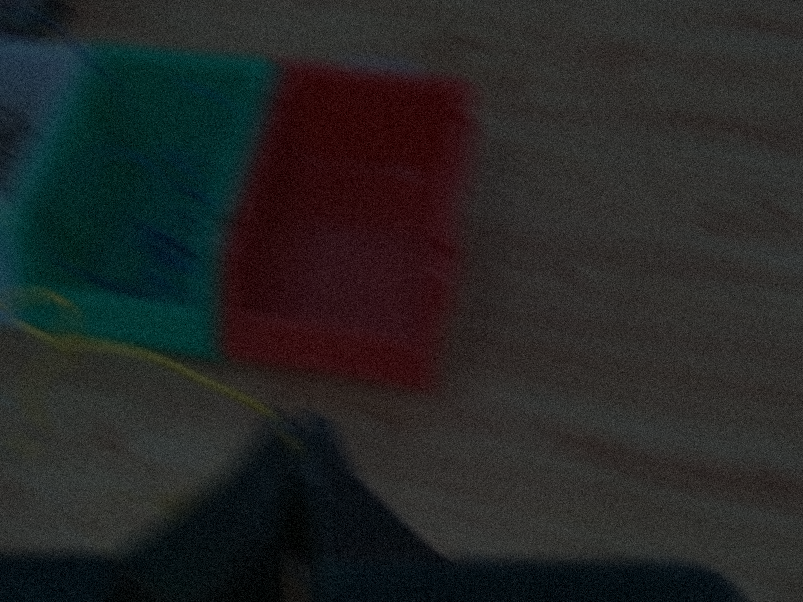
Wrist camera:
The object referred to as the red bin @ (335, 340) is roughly 7.2 in long.
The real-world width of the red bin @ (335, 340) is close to 4.7 in.
